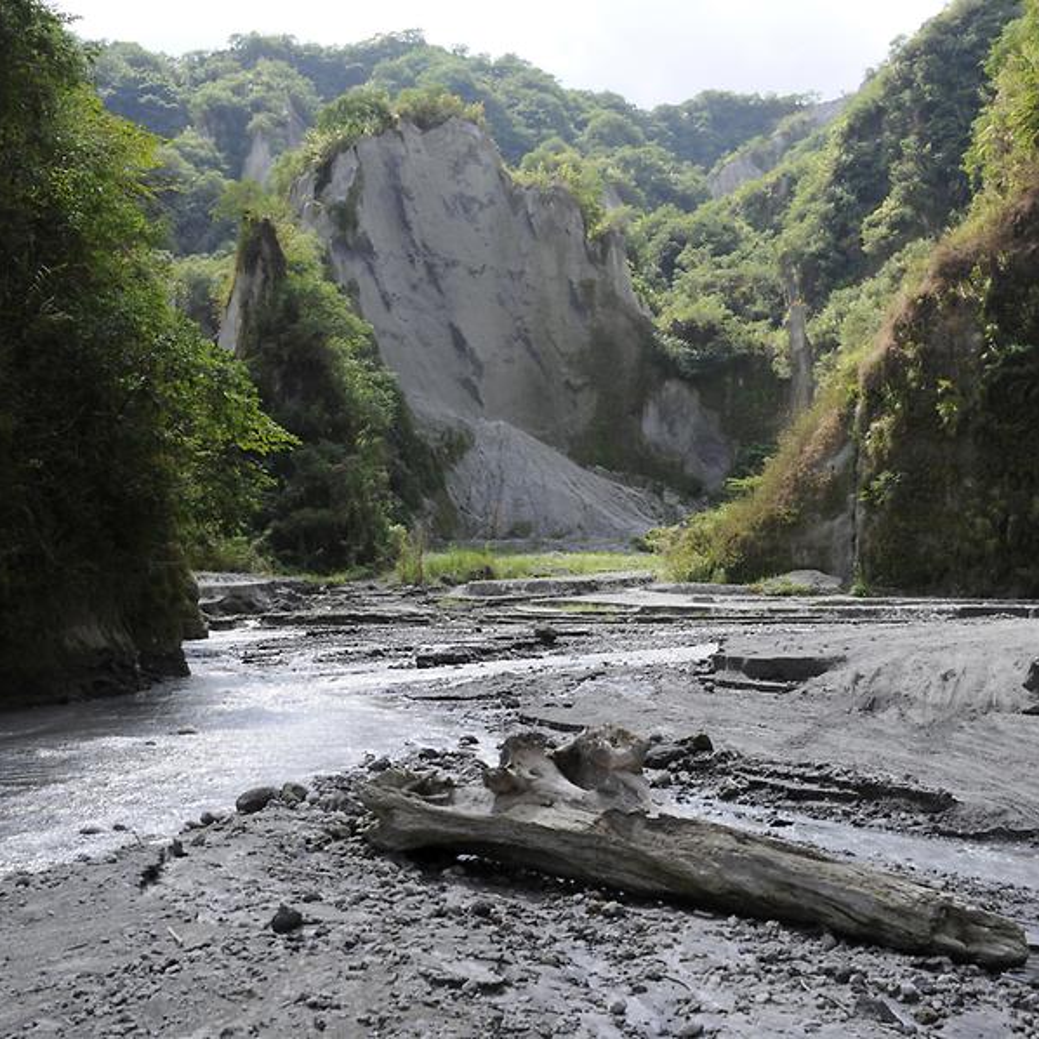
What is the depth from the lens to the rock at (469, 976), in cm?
405.1
